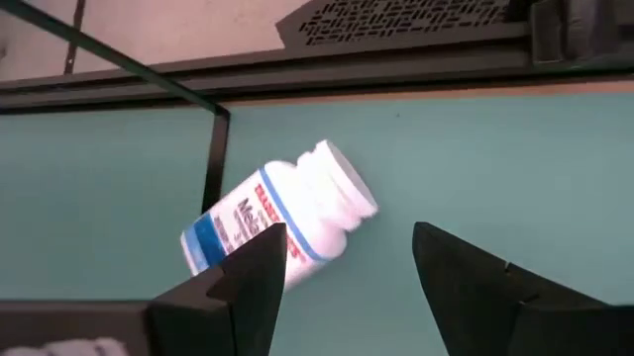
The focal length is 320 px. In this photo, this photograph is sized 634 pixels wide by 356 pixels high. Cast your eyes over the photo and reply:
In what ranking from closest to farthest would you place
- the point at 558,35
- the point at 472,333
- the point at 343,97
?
1. the point at 472,333
2. the point at 558,35
3. the point at 343,97

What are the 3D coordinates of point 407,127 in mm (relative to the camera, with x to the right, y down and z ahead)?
(45, -26, 161)

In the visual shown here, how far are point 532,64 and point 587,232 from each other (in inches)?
2.86

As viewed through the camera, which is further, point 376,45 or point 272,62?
point 272,62

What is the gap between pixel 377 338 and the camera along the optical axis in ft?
0.496

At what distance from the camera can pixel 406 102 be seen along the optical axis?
6.41 inches

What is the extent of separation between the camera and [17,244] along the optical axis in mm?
255

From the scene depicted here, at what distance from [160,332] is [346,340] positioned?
0.451 feet

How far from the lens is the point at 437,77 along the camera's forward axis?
0.149 m

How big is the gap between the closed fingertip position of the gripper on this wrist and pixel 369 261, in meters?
0.055

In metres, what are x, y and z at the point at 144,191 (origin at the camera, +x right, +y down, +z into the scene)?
(-0.118, 0.008, 0.217)

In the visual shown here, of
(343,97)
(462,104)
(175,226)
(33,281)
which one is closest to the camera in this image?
(462,104)

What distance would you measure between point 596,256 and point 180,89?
0.677ft

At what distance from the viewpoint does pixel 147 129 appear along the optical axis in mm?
224

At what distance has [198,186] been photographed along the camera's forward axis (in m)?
0.201

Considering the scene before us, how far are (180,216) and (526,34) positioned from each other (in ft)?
0.675

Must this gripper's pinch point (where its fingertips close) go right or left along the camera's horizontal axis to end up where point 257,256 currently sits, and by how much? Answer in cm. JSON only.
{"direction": "left", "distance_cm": 2.5}

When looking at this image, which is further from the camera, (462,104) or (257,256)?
(462,104)

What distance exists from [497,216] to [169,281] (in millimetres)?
187

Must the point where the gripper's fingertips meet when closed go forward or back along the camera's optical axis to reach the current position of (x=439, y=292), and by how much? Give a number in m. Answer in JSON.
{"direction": "back", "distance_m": 0.022}

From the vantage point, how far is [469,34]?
143 millimetres

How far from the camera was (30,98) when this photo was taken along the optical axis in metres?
0.264

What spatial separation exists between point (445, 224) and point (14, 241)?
0.325m

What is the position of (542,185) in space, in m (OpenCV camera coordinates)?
(0.097, 0.003, 0.137)

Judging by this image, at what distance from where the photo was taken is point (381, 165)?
6.41 inches

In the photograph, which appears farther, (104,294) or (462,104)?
(104,294)

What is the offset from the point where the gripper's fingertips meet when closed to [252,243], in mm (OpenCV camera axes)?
(-28, -1, -23)
